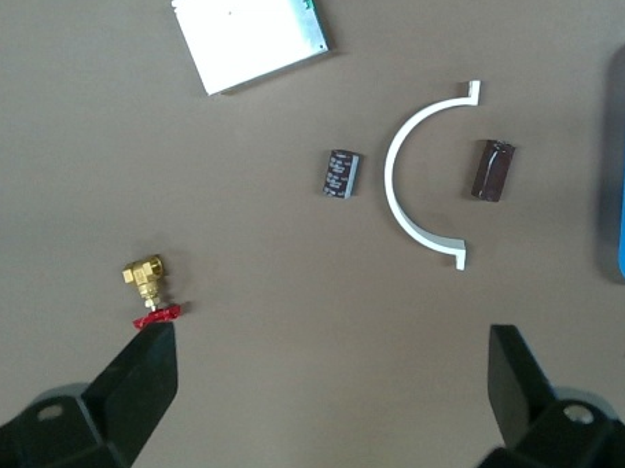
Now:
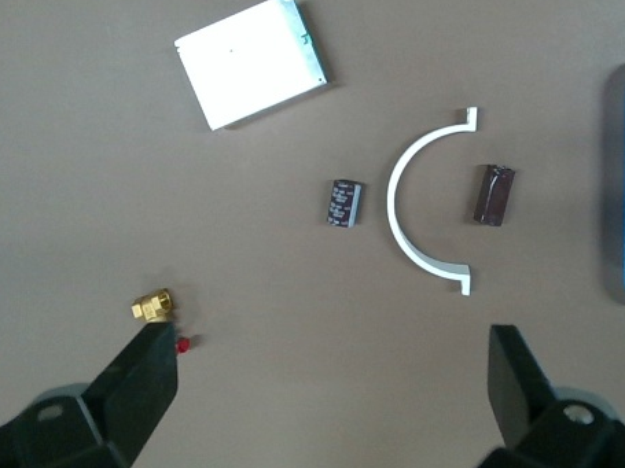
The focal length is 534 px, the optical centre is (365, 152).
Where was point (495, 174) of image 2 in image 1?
[495, 150]
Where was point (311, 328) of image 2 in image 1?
[303, 298]
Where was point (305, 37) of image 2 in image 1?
[307, 2]
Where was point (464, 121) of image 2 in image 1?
[466, 94]
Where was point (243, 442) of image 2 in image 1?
[232, 409]
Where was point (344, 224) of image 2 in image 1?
[340, 195]
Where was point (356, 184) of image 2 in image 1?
[354, 155]
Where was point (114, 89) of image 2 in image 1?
[108, 49]
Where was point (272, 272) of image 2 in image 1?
[266, 241]
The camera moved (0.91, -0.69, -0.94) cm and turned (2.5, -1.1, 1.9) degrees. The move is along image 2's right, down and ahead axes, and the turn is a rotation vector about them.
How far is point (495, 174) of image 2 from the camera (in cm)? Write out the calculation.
Match in image 1: (495, 150)
Lens distortion: small
Without the rotation = (495, 150) rotated by (-2.5, 1.1, -1.9) degrees = (506, 169)
Disparity in x = 506 - 495 = 11 px
Pixels from centre = 506 - 365 = 141 px
Depth = (focal length × move right - pixels from centre × move ahead) / disparity = (534 × 0.91 - 141 × (-0.94)) / 11 = (485.94 - (-132.54)) / 11 = 618.48 / 11 = 56.2 cm
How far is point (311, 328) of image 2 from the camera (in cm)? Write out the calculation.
Match in image 1: (303, 298)
Lens distortion: small
Without the rotation = (303, 298) rotated by (-2.5, 1.1, -1.9) degrees = (318, 325)
Disparity in x = 318 - 311 = 7 px, too small to triangulate
Estimated depth ≈ 60.5 cm
